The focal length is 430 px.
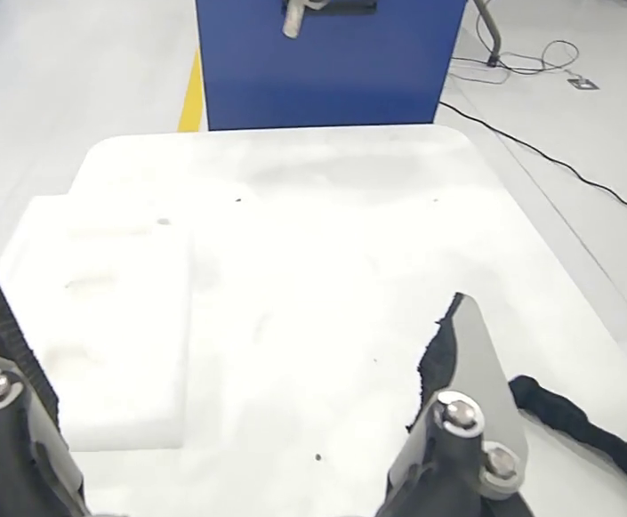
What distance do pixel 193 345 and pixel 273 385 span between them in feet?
0.285

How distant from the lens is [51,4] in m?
3.177

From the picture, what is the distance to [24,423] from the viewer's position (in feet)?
0.225

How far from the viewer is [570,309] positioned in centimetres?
47.0

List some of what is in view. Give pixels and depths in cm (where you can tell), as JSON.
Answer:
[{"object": "white foam tray", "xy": [104, 332], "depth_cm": 35.4}, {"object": "small silver metal key", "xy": [295, 15]}, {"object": "white rounded table", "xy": [362, 215], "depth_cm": 55.9}]

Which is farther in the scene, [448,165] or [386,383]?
[448,165]

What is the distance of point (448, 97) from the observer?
2.253m

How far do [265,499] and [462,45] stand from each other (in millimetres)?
2972

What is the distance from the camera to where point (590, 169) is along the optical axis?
186.2 centimetres

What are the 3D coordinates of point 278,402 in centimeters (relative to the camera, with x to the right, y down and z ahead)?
(-2.9, 12.2, 35.9)

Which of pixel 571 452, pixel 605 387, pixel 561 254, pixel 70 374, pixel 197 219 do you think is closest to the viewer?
pixel 70 374

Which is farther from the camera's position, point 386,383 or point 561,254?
point 561,254

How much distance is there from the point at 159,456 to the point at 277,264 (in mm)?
240

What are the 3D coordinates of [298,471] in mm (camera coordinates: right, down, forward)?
(-10, 161, 319)

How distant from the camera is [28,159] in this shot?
5.371 feet

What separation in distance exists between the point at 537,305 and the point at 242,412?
0.317 m

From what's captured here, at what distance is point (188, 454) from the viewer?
31.6 cm

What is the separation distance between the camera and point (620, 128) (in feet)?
6.973
